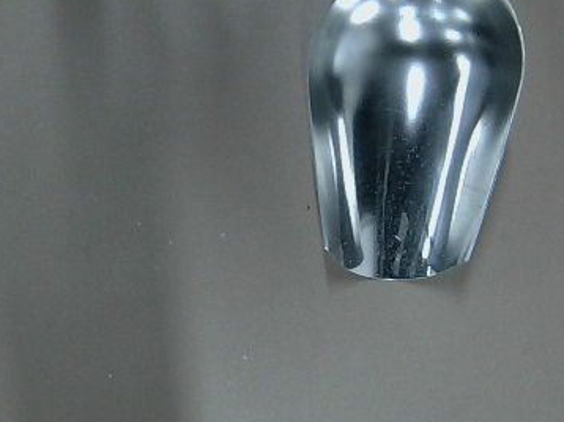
[request] Is point (235, 222) nearer than 70 cm to the camera or not? True or false?
[reply] True
[request] Can you tell how far point (448, 103) is from the camera?
[reply] 33.9 cm
[request] I'd like to know the distance between point (508, 74) and point (197, 326).
[reply] 18.9 cm
[request] i need the depth for point (508, 74)
[reply] 33.4 cm
[request] What is the distance between the camera and point (174, 353)?
[reply] 36.6 cm
[request] distance from camera to point (197, 326)?
[reply] 36.6 cm
[request] I want to know how far point (292, 274) is from the camera.
[reply] 36.8 cm
[request] What's the camera depth reading for point (411, 55)?
[reply] 33.8 cm
